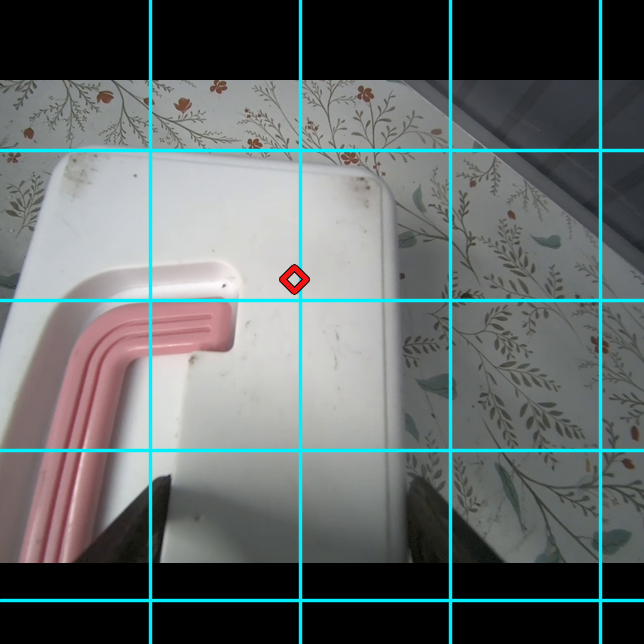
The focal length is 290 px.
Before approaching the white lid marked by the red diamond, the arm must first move 3mm to the right and 56mm up.
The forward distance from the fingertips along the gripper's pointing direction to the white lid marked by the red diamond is 38mm.
